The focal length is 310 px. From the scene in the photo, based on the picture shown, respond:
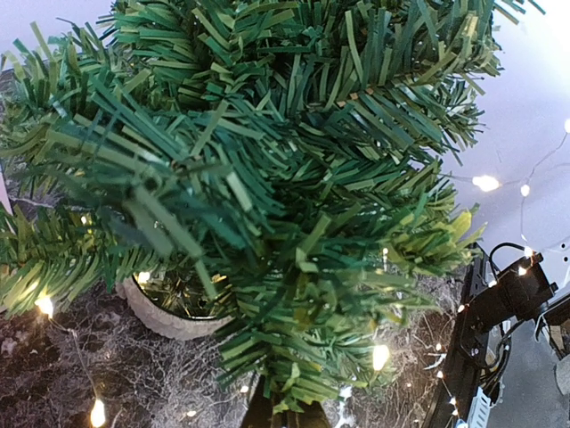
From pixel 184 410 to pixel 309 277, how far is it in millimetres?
194

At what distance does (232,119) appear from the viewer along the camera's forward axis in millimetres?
80

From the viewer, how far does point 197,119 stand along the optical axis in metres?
0.071

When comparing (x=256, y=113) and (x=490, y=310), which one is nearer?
(x=256, y=113)

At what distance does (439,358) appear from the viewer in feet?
1.079

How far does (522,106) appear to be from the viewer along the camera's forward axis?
413 mm

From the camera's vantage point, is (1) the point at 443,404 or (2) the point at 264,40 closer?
(2) the point at 264,40

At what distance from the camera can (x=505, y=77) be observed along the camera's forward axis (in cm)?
41.2

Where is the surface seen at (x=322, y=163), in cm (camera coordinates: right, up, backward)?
(1.5, 1.7, -9.9)

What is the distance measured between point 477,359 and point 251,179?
461mm

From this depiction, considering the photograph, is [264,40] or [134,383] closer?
[264,40]

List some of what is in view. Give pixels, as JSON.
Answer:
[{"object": "pot", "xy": [158, 316]}]

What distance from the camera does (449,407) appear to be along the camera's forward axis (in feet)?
0.938

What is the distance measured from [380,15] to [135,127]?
0.071 metres

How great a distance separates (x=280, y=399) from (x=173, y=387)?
169mm

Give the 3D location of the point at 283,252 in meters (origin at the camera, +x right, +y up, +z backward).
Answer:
(0.002, -0.009, -0.076)

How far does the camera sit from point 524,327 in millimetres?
480

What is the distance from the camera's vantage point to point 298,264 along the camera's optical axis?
0.230 feet
